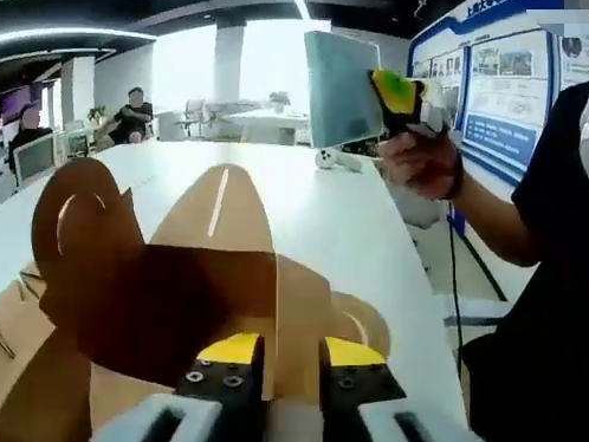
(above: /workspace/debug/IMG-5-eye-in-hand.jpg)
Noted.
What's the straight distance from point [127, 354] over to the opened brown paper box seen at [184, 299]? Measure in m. 0.07 metres
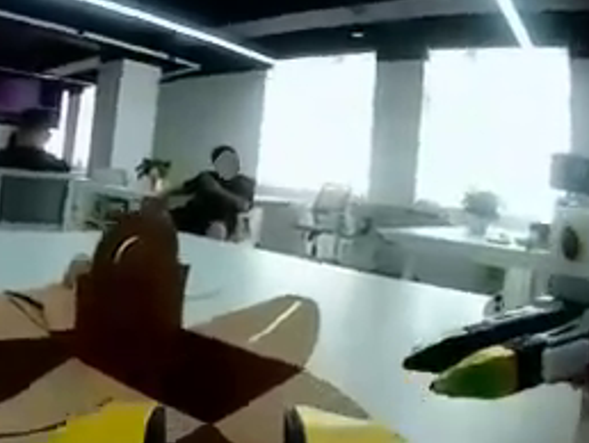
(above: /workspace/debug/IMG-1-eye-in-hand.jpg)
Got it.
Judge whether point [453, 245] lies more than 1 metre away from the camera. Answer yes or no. yes
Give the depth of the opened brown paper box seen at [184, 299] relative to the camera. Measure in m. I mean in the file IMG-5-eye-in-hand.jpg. 0.20 metres
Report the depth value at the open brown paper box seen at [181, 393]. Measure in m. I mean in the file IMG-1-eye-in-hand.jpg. 0.31 metres
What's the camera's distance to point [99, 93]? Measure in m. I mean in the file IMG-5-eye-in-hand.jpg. 3.61 metres
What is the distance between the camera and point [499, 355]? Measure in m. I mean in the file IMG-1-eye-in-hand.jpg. 0.24 metres
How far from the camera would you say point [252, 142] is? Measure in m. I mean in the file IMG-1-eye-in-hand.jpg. 5.21 metres
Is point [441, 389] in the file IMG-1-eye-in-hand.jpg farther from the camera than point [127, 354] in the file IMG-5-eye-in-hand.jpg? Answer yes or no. yes
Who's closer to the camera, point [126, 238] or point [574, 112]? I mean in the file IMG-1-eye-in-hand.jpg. point [126, 238]
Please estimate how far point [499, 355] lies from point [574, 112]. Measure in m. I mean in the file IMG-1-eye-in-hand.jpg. 4.24 metres
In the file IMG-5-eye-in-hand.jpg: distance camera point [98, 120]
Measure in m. 2.62 metres
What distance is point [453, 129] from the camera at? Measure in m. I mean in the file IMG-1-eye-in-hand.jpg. 4.23 metres
